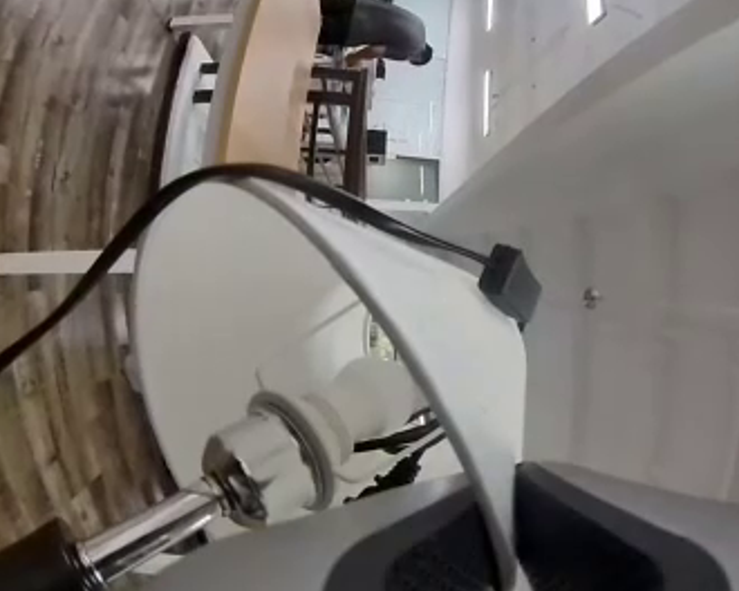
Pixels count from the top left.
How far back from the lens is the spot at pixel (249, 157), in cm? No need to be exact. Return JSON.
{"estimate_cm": 85}
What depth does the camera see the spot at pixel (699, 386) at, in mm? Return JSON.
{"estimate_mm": 1723}
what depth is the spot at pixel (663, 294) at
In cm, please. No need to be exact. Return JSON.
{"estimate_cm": 214}
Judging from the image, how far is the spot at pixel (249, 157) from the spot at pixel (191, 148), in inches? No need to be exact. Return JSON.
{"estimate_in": 51}
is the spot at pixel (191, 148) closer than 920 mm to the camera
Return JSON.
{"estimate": false}
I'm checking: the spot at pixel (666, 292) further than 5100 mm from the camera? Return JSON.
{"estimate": false}
